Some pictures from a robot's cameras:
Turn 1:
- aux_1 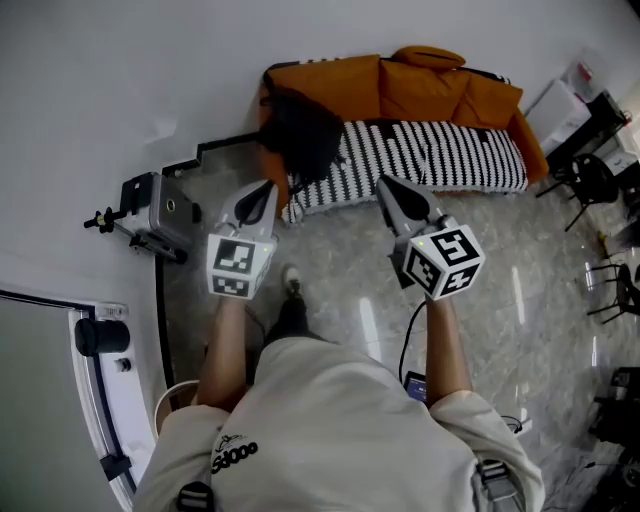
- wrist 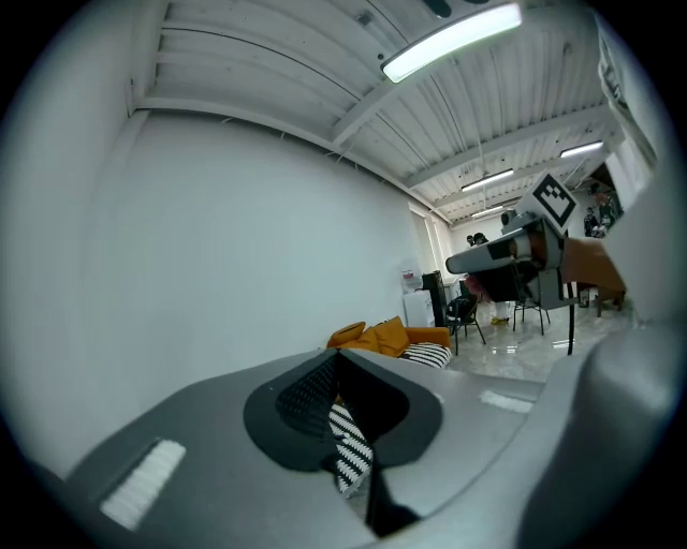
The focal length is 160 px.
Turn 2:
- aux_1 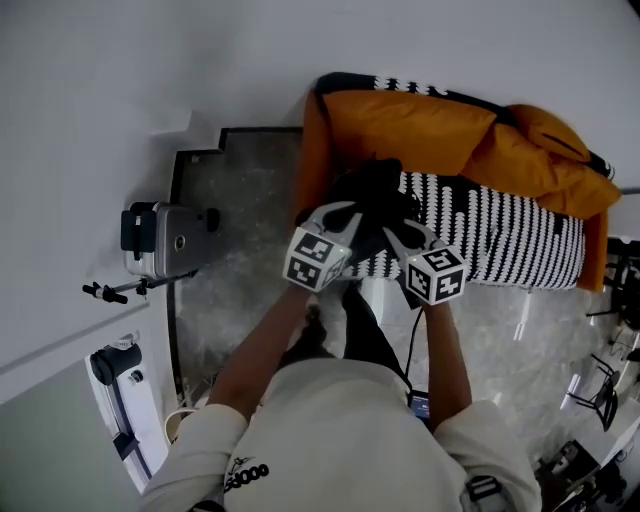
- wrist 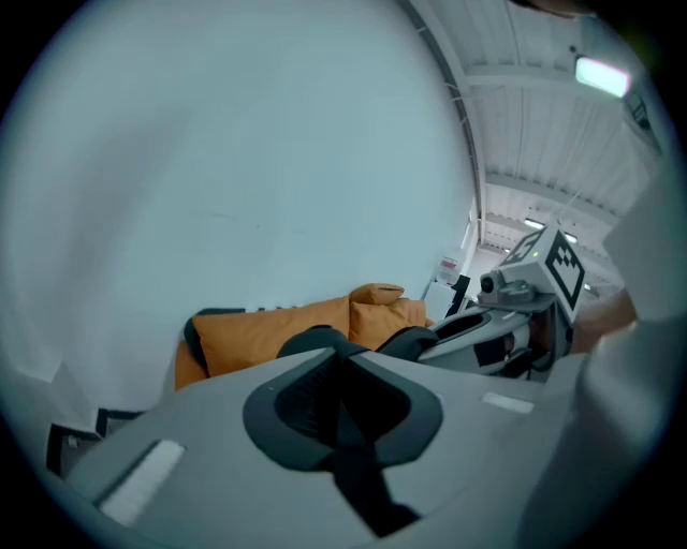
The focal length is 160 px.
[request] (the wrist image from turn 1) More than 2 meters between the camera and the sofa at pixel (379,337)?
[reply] no
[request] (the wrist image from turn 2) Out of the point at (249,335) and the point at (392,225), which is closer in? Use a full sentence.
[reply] Between the point at (249,335) and the point at (392,225), the lens is nearest to the point at (249,335).
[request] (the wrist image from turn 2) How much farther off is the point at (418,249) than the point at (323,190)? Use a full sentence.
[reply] Relative to the camera, the point at (418,249) is deeper than the point at (323,190) by 0.74 meters.
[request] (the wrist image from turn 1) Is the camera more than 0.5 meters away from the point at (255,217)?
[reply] yes
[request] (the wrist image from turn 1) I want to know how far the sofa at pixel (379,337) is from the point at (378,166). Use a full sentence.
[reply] The straight-line distance between the sofa at pixel (379,337) and the point at (378,166) is 2.38 meters.
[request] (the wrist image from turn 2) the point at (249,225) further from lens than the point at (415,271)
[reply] no
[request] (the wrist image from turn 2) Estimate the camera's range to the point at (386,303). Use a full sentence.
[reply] The camera is separated from the point at (386,303) by 0.89 meters.
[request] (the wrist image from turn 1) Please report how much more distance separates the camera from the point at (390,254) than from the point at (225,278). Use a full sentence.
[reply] Depth-wise, the point at (390,254) exceeds the point at (225,278) by 1.36 meters.
